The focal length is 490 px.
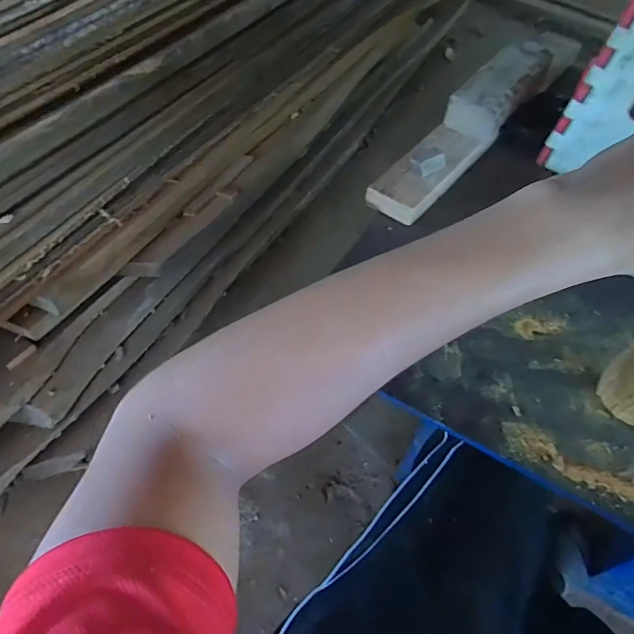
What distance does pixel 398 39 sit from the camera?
185.8 cm

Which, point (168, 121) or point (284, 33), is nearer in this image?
point (168, 121)

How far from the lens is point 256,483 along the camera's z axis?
1065 mm

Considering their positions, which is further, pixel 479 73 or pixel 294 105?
pixel 294 105

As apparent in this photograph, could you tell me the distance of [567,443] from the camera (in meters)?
0.39

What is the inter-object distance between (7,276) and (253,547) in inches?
29.39

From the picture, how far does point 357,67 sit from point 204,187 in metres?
0.78

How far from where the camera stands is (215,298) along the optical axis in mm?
1276

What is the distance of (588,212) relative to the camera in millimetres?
232

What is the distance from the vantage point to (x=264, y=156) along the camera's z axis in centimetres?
142.0

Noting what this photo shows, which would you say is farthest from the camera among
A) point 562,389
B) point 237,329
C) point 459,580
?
point 459,580

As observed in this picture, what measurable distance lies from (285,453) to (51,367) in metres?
0.97

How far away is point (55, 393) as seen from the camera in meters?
1.03

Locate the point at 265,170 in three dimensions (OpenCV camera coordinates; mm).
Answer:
(-153, -432, 1412)

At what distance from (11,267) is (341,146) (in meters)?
1.04

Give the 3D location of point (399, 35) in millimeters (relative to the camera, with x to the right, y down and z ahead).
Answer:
(318, -1092, 1869)

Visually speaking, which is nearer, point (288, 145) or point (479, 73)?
point (479, 73)

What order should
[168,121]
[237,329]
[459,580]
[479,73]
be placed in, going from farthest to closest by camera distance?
1. [168,121]
2. [479,73]
3. [459,580]
4. [237,329]

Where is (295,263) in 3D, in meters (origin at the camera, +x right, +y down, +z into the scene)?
(-0.074, -0.179, 1.610)

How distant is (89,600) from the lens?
0.552ft

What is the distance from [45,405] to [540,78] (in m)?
1.07

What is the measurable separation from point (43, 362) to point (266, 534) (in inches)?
24.10

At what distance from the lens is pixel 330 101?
5.130ft
